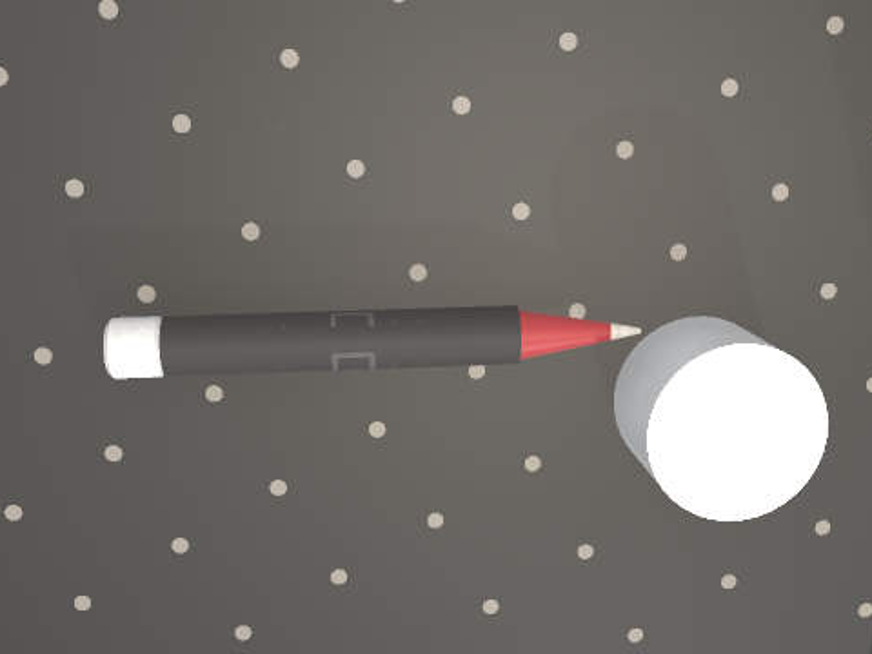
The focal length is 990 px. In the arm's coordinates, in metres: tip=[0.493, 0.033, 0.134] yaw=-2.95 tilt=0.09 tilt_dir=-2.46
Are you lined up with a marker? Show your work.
Marker: pixel (342, 340)
Spot straight below the gripper: (339, 340)
Gap right in the picture ≈ 0.001 m
Gap up in the picture ≈ 0.000 m
Picture right, in the arm's axes = (cos(yaw), sin(yaw)) = (cos(-2.95), sin(-2.95)) = (-0.982, -0.190)
Picture up, in the arm's axes = (-sin(yaw), cos(yaw)) = (0.190, -0.982)
Move = gap right * picture right + gap up * picture up = 0.001 * (-0.982, -0.190) + 0.000 * (0.190, -0.982) = (-0.001, 0.000) m
Target = tip + move = (0.493, 0.033) + (-0.001, 0.000) = (0.492, 0.033) m
Distance to move = sqrt((-0.001)^2 + 0.000^2) = 0.001 m
Lined up (within 0.02 m)? 0.001 < 0.02, so yes
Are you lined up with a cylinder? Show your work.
Cylinder: pixel (720, 418)
Spot straight below the gripper: (339, 340)
Gap right in the picture ≈ 0.082 m
Gap up in the picture ≈ -0.015 m
Picture right, in the arm's axes = (cos(yaw), sin(yaw)) = (cos(-2.95), sin(-2.95)) = (-0.982, -0.190)
Picture up, in the arm's axes = (-sin(yaw), cos(yaw)) = (0.190, -0.982)
Move = gap right * picture right + gap up * picture up = 0.082 * (-0.982, -0.190) + (-0.015) * (0.190, -0.982) = (-0.083, -0.001) m
Target = tip + move = (0.493, 0.033) + (-0.083, -0.001) = (0.410, 0.032) m
Distance to move = sqrt((-0.083)^2 + (-0.001)^2) = 0.083 m
Lined up (within 0.02 m)? 0.083 >= 0.02, so no
